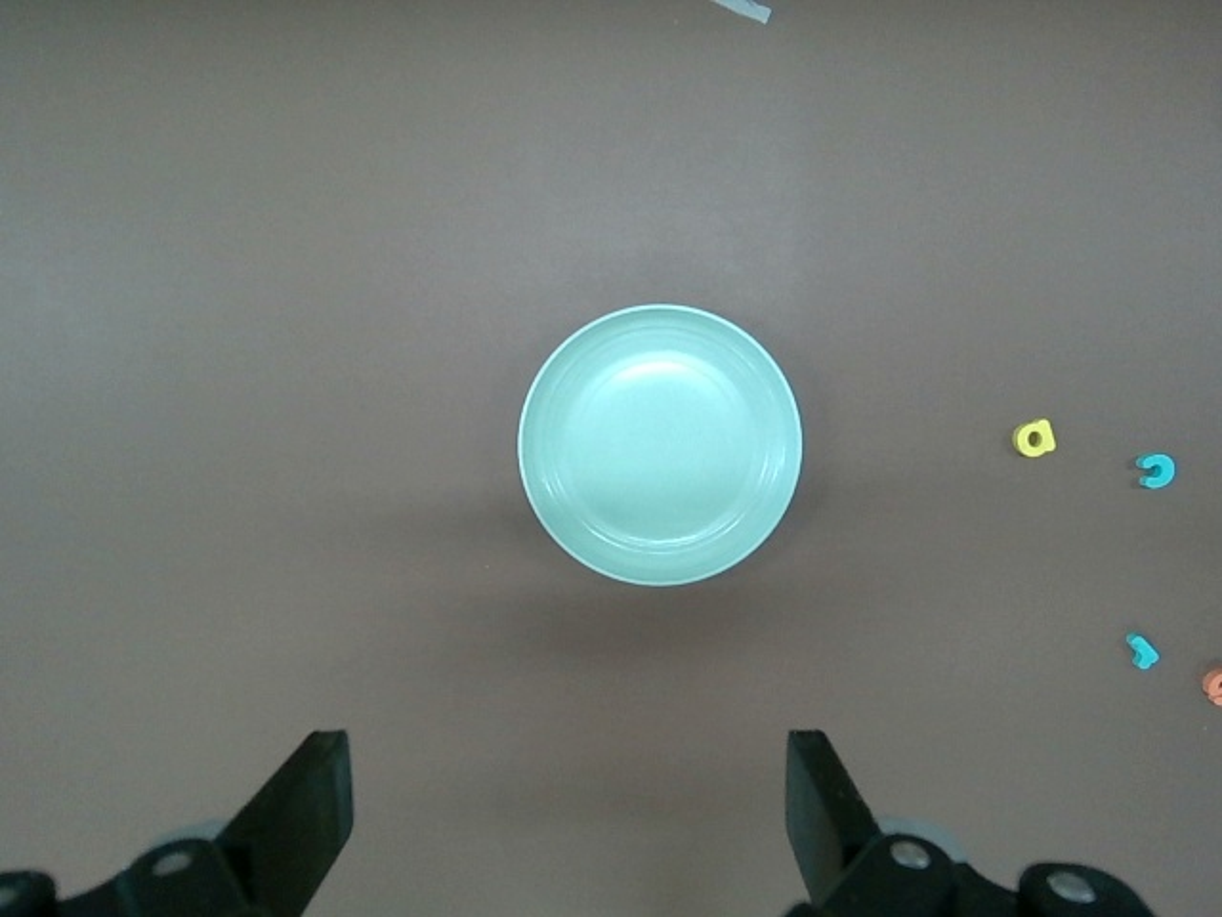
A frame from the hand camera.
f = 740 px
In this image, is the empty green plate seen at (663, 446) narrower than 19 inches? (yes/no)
yes
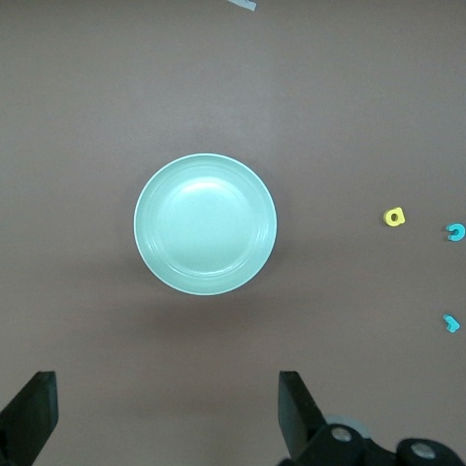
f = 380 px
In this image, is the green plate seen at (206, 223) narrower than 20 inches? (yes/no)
yes
